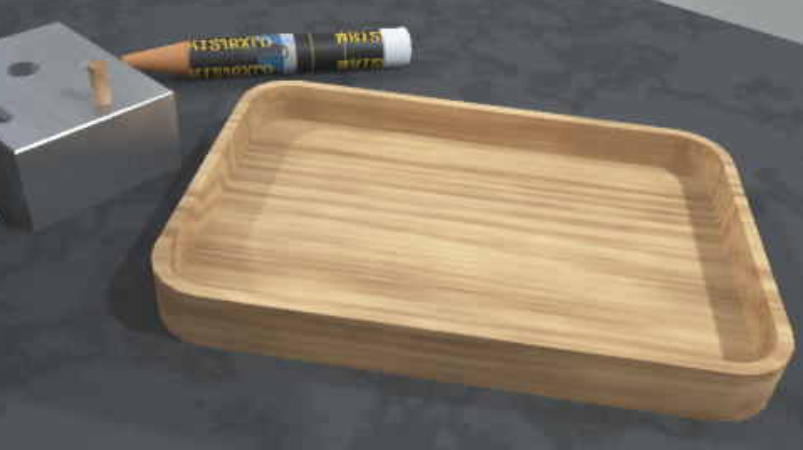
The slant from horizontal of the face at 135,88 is 0 deg.
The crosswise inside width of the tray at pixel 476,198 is 12.1 cm.
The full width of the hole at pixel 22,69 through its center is 1.1 cm.
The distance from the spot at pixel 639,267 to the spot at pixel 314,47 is 17.8 cm.
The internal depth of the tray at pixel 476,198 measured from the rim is 1.6 cm.
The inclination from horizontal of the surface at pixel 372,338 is 90 deg.
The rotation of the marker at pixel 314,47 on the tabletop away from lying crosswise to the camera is 15 deg.
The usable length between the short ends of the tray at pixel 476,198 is 18.1 cm.
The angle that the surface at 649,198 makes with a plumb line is 90 deg.
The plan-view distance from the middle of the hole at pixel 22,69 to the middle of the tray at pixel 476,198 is 17.2 cm.
